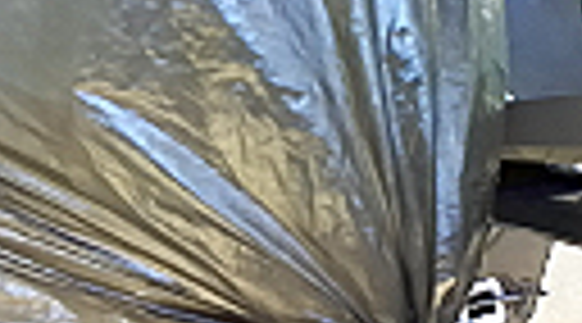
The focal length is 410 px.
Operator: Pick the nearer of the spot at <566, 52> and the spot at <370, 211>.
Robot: The spot at <370, 211>
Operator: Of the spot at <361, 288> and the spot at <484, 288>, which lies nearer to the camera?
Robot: The spot at <361, 288>
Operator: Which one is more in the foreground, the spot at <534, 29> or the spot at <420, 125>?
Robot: The spot at <420, 125>
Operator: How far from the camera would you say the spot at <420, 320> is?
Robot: 117 millimetres
